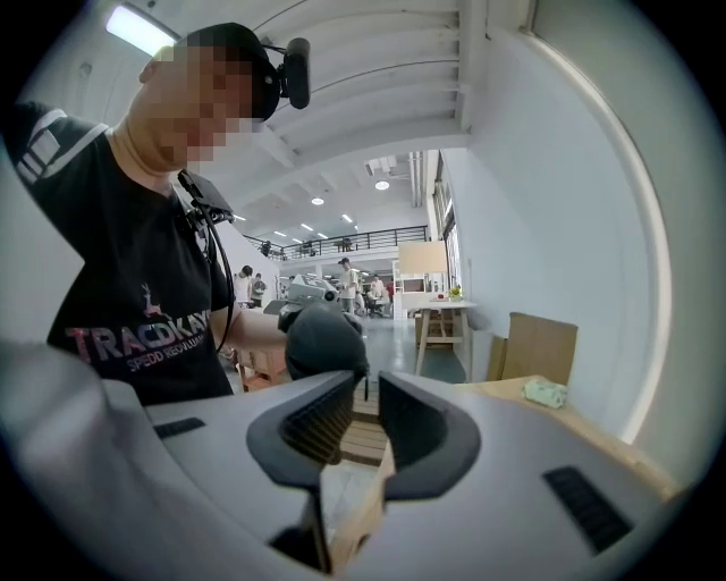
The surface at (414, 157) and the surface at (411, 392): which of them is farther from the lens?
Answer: the surface at (414, 157)
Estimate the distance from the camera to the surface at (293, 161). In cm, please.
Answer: 159 centimetres
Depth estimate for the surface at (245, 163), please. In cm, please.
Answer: 156 centimetres
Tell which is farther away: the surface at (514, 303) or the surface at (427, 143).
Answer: the surface at (427, 143)
